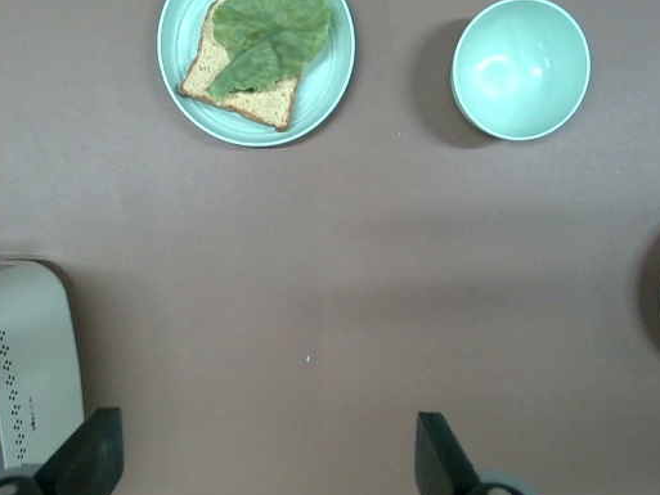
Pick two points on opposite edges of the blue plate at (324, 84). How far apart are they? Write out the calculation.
Physical span ≈ 19.9 cm
Opposite edges: (157, 44), (354, 44)
Apparent span = 354 − 157 = 197 px
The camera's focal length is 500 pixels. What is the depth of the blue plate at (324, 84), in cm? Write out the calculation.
Distance from the camera = focal length × physical span / apparent span = 500 × 19.9 / 197 = 50.5 cm
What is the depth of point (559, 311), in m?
0.561
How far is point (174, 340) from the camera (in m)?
0.557
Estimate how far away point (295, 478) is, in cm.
58.0
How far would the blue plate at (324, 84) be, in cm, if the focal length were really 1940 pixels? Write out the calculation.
Distance from the camera = focal length × physical span / apparent span = 1940 × 19.9 / 197 = 196.0 cm
